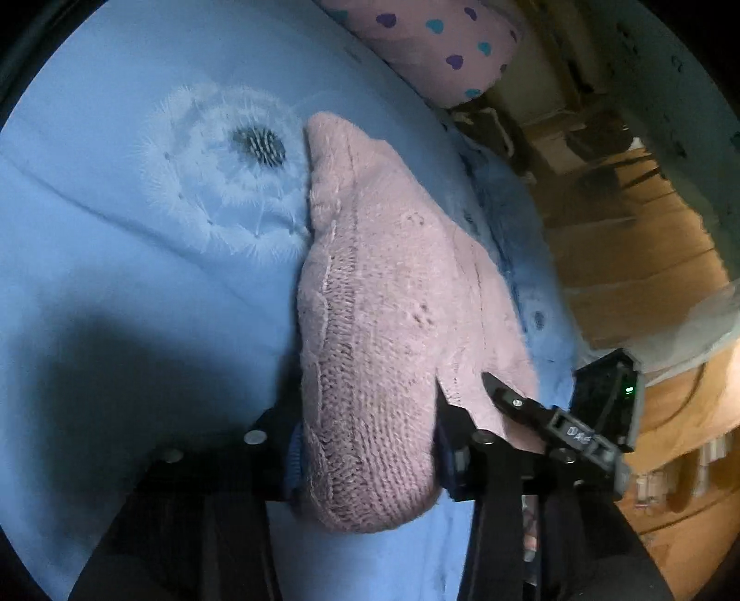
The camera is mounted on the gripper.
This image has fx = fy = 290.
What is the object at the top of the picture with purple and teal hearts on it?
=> It looks like a pink pillow with a heart pattern.
Could you estimate how far the spot at pixel (575, 256) is from the camera (meters)?
=> 0.757 m
Kindly provide the distance between the pink knitted garment seen at (393, 296) and the dandelion seen at (222, 167). Use meters.
=> 0.107 m
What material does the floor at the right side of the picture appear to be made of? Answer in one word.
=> Wood
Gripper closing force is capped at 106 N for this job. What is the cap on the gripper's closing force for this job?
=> The gripper's closing force is capped at 106 N.
what depth is the dandelion seen at (222, 167) at
Use meters.
=> 0.115 m
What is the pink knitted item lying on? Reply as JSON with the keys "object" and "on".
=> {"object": "pink knitted item", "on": "blue sheet"}
